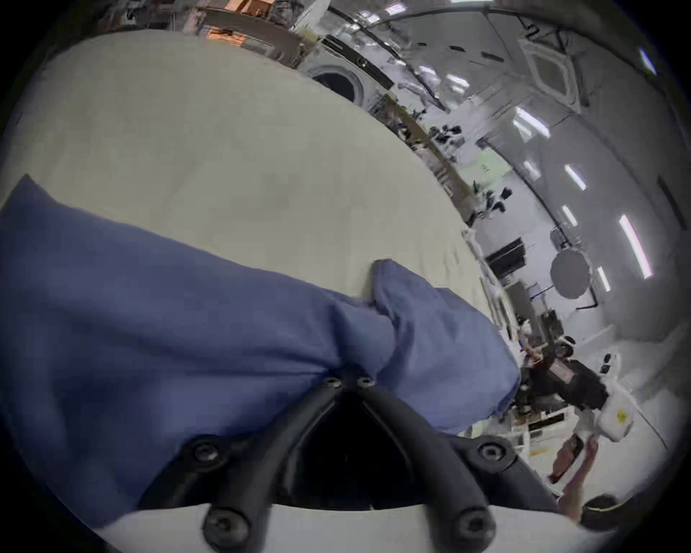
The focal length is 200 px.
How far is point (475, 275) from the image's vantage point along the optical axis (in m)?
0.492

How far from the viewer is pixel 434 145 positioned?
4.706 feet

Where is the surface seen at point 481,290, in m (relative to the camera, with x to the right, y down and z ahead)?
(0.348, 0.035, 0.456)

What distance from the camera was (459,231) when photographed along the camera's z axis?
0.617 m

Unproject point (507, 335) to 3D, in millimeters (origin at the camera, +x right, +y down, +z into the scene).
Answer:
(488, 177, 478)

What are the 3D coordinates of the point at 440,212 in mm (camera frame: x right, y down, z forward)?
(276, -189, 539)

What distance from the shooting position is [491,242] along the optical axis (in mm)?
3979

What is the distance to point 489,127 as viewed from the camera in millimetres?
4446

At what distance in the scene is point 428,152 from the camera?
12.319 ft

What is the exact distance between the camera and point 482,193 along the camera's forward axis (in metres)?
3.366

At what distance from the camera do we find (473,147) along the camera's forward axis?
5121 millimetres

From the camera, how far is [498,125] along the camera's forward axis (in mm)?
4266
